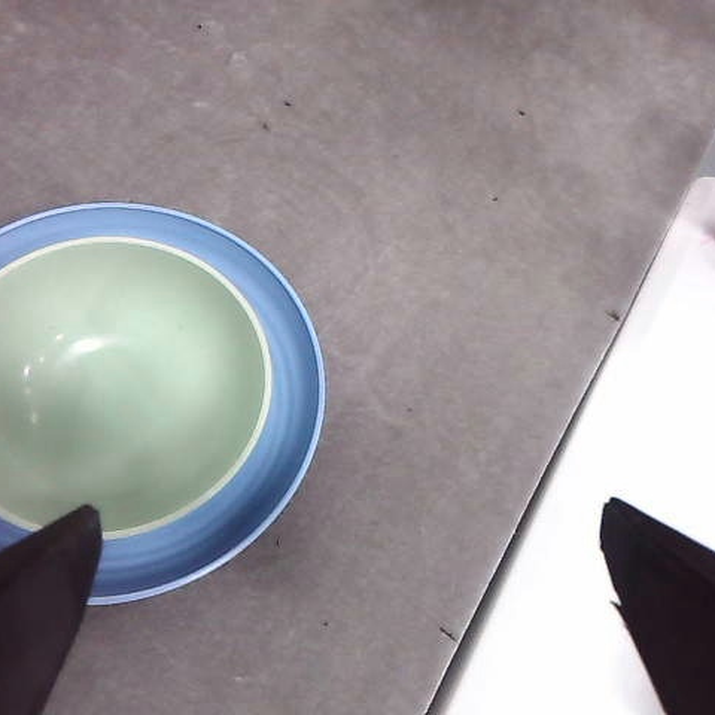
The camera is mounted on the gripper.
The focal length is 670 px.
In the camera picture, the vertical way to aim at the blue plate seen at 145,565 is down.
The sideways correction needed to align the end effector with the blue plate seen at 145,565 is 3.7in to the left.
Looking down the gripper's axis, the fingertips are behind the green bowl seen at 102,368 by 8.7in.
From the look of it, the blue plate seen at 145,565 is 12.0in from the camera.
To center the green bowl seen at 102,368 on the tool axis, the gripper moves 5.1in to the left and 2.2in down.
